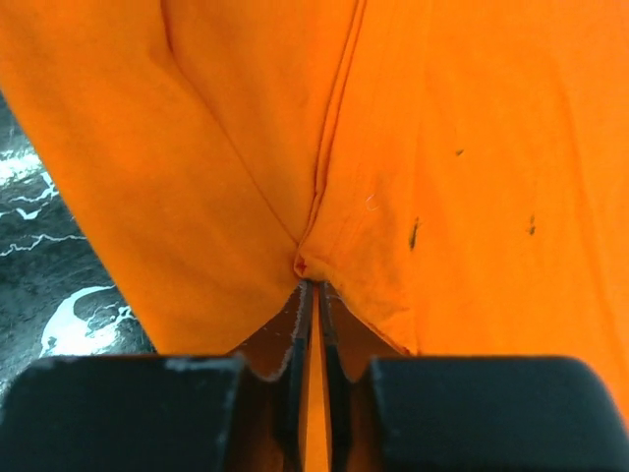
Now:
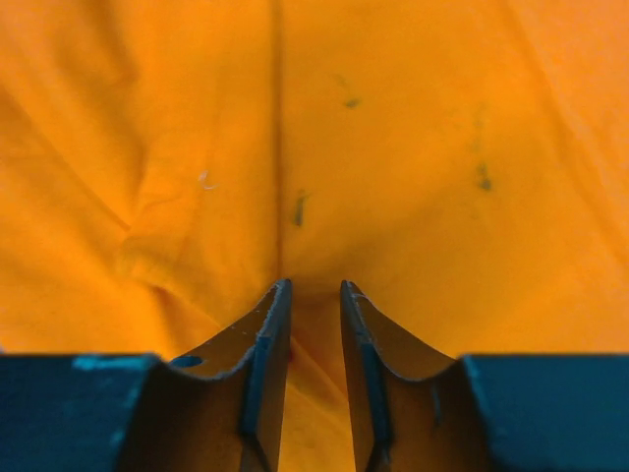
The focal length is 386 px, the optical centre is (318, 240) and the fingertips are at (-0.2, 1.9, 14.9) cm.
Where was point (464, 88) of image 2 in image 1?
[531, 155]
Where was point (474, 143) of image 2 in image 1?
[530, 198]
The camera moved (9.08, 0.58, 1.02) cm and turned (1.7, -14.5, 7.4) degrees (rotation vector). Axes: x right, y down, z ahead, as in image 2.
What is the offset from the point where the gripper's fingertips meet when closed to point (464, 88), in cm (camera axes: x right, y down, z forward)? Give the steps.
Match in image 1: (531, 155)
Lens distortion: small
Corrected for the turn = (531, 155) rotated by (-1.7, 14.5, -7.4) degrees = (664, 113)
Disparity in x = 664 - 464 = 200 px
Pixels from centre = 664 - 318 = 346 px
Depth = (focal length · move right - pixels from centre · move ahead) / disparity = (386 · 9.08 - 346 · 1.02) / 200 = (3504.88 - 352.92) / 200 = 3151.96 / 200 = 15.8 cm
Right of the camera = (x - centre x) · depth / focal length = (464 - 318) · 15.8 / 386 = 6.0 cm
Down from the camera = (y - centre y) · depth / focal length = (88 - 240) · 15.8 / 386 = -6.2 cm
From the fingertips = (right, down, depth) - fingertips = (6.0, -6.2, 15.8) - (-0.2, 1.9, 14.9) = (6.2, -8.1, 0.9) cm
Between the fingers? no
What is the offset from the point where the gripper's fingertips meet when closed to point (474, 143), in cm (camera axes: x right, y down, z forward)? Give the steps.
Match in image 1: (530, 198)
Lens distortion: small
Corrected for the turn = (530, 198) rotated by (-1.7, 14.5, -7.4) degrees = (671, 163)
Disparity in x = 671 - 474 = 197 px
Pixels from centre = 671 - 318 = 353 px
Depth = (focal length · move right - pixels from centre · move ahead) / disparity = (386 · 9.08 - 353 · 1.02) / 197 = (3504.88 - 360.06) / 197 = 3144.82 / 197 = 16.0 cm
Right of the camera = (x - centre x) · depth / focal length = (474 - 318) · 16.0 / 386 = 6.5 cm
Down from the camera = (y - centre y) · depth / focal length = (143 - 240) · 16.0 / 386 = -4.0 cm
From the fingertips = (right, down, depth) - fingertips = (6.5, -4.0, 16.0) - (-0.2, 1.9, 14.9) = (6.7, -5.9, 1.1) cm
Between the fingers? no
